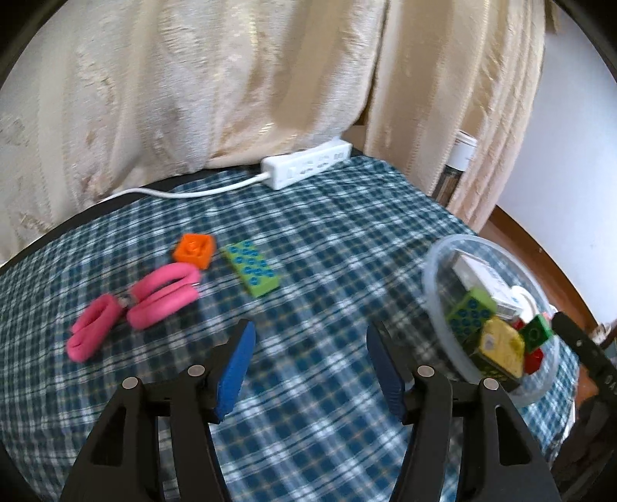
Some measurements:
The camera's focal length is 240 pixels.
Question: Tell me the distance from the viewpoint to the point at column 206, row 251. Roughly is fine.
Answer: Roughly 22 centimeters from the viewpoint.

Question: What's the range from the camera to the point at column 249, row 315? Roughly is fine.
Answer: Around 20 centimeters.

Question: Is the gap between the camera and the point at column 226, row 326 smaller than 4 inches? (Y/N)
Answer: N.

